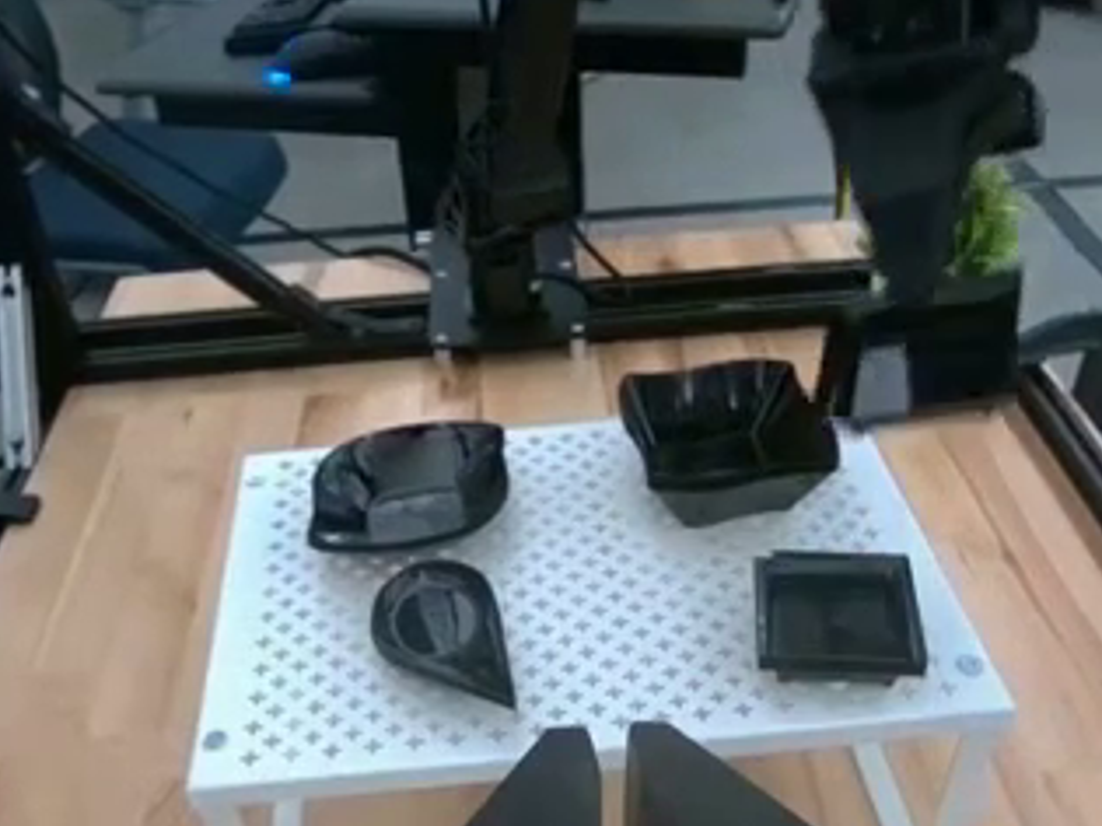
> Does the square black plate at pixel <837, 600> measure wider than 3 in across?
no
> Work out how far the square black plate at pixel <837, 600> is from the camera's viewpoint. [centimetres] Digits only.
45.9
